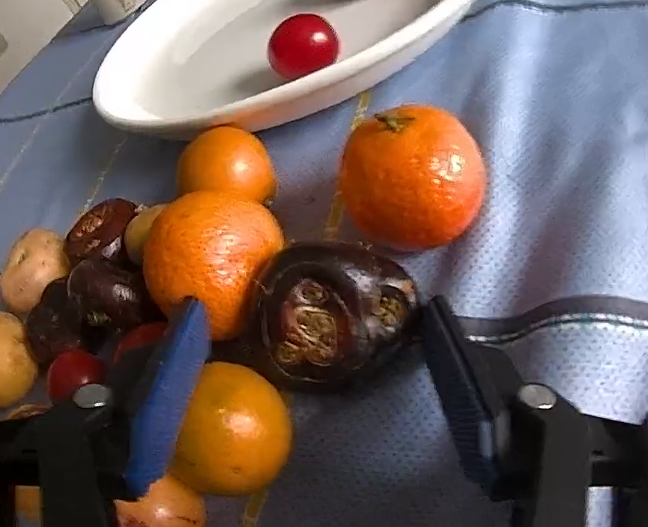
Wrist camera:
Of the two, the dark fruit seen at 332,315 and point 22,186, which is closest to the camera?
The dark fruit seen at 332,315
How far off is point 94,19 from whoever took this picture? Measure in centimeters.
46.7 cm
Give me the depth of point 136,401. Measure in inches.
3.0 in
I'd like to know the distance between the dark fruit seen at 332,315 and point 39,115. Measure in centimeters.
39.4 cm
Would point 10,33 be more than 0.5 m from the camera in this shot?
Yep
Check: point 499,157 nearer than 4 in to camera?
Nope
